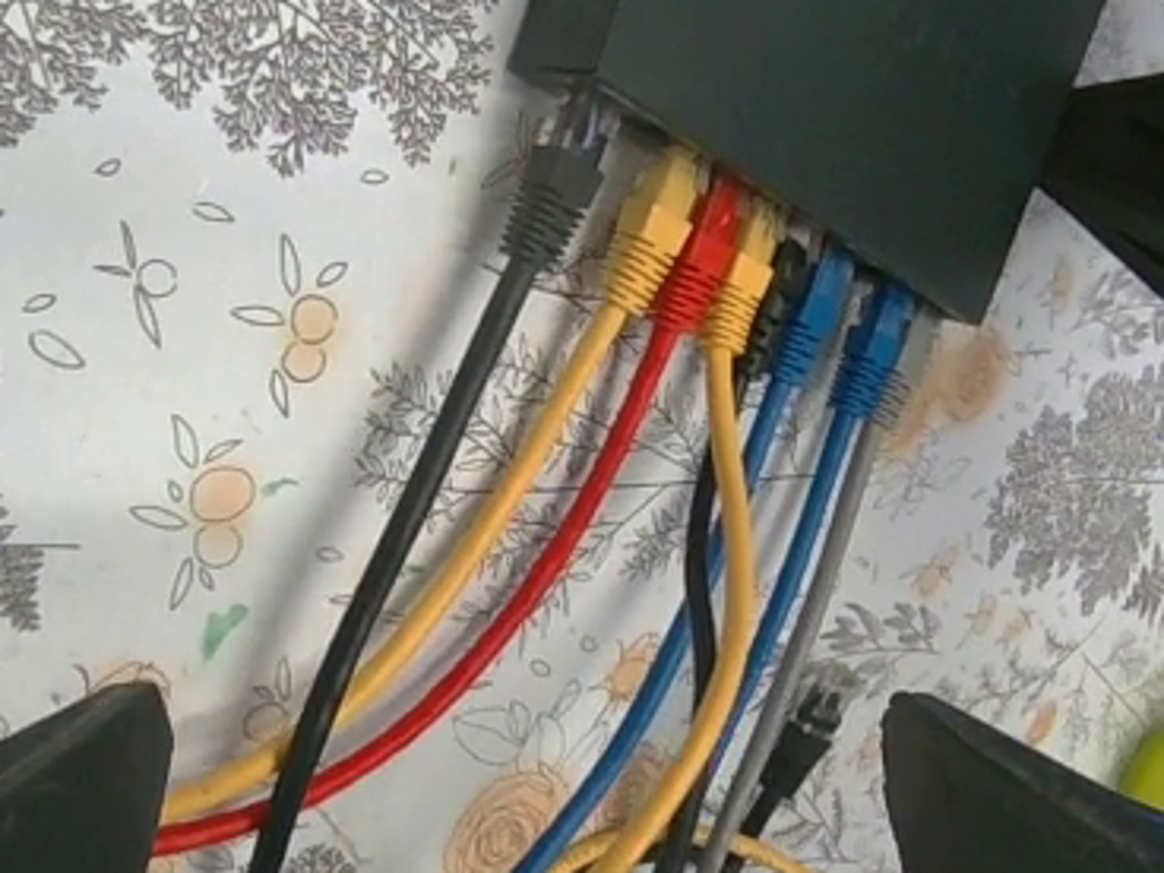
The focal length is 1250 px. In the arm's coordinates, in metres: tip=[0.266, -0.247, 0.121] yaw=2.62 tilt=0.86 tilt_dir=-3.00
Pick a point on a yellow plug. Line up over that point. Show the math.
Yellow plug: at (653, 229)
Going straight down, the gripper lands at: (137, 509)
Error right in the picture ≈ 0.106 m
Error up in the picture ≈ 0.042 m
Picture right, in the arm's axes = (cos(yaw), sin(yaw)) = (cos(2.62), sin(2.62)) = (-0.867, 0.498)
Picture up, in the arm's axes = (-sin(yaw), cos(yaw)) = (-0.498, -0.867)
Move = error right * picture right + error up * picture up = 0.106 * (-0.867, 0.498) + 0.042 * (-0.498, -0.867) = (-0.113, 0.016) m
Target = tip + move = (0.266, -0.247) + (-0.113, 0.016) = (0.153, -0.231) m
Length of the move = sqrt((-0.113)^2 + 0.016^2) = 0.114 m
Lined up to begin with (within 0.02 m)? 0.114 >= 0.02, so no
